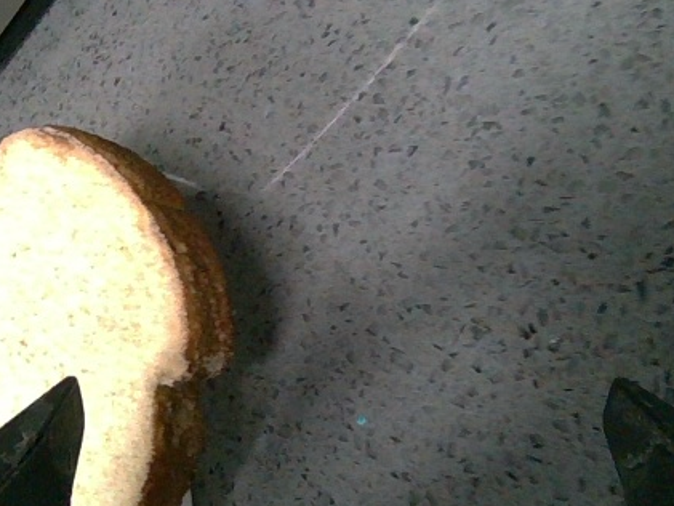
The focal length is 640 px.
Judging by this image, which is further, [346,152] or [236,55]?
[236,55]

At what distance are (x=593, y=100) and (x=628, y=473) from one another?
0.071 meters

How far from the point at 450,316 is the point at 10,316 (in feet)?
0.368

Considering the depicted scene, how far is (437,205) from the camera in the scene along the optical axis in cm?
14.3

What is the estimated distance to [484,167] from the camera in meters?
0.140

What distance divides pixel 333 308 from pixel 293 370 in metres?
0.018

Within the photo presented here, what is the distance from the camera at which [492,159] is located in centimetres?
13.9

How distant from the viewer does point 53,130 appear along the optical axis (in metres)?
0.149

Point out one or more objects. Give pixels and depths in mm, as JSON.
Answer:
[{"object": "bread", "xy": [71, 309], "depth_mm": 145}]

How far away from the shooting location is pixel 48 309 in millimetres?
150

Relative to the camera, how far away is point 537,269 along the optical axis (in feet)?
0.428

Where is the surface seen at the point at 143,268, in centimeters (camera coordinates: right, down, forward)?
(-4.0, 0.3, 12.9)

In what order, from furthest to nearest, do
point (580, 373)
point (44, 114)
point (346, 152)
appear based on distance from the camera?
point (44, 114), point (346, 152), point (580, 373)

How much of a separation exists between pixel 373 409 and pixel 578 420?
42 mm

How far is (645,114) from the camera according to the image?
12.6 centimetres

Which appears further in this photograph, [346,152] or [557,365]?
[346,152]

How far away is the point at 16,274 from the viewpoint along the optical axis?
15.9 centimetres

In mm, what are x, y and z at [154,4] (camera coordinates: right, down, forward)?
(-60, -82, 205)
